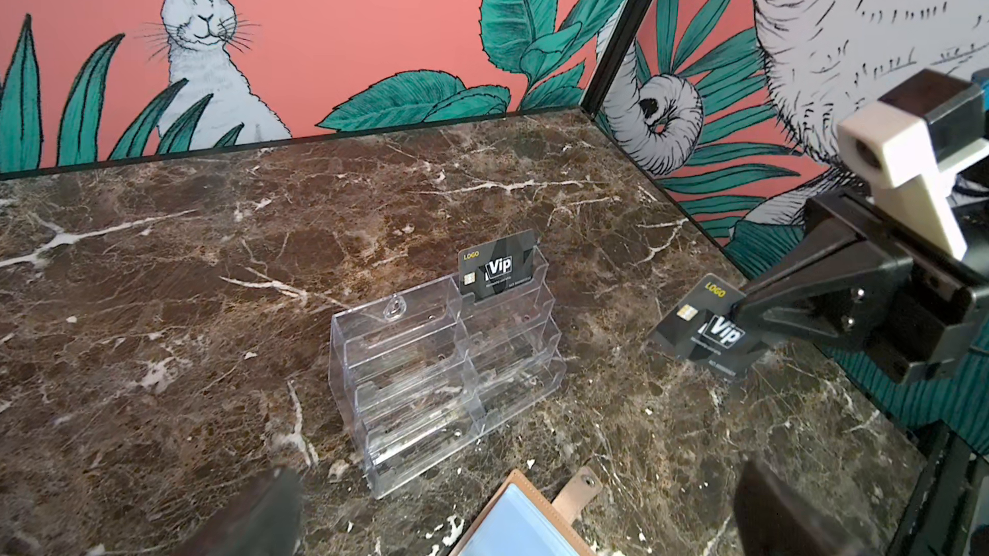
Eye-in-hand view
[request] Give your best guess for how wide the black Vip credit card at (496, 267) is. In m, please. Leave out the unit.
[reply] 0.049
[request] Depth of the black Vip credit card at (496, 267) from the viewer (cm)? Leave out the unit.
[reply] 41.3
